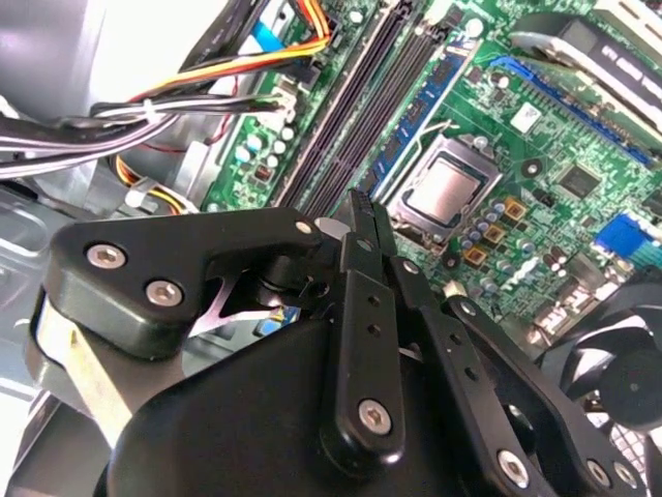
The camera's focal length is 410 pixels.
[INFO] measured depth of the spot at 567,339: 23.5cm
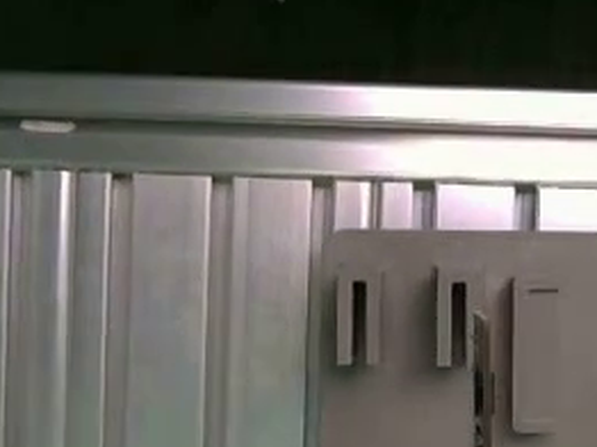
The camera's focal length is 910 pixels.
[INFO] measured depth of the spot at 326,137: 35.7cm
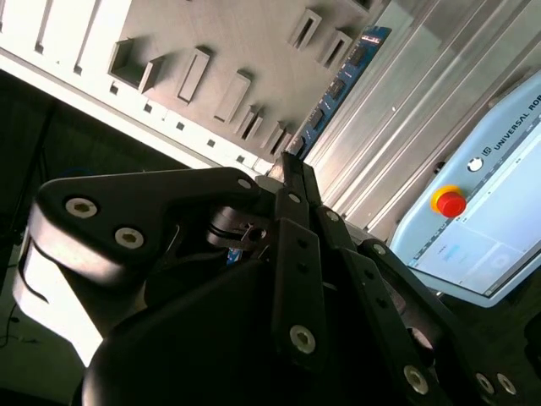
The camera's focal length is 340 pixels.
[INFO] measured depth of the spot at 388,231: 46.1cm
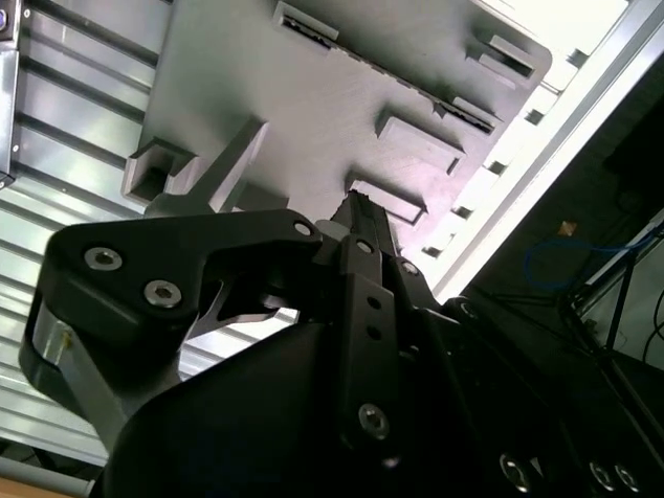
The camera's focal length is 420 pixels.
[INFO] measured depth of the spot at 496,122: 24.5cm
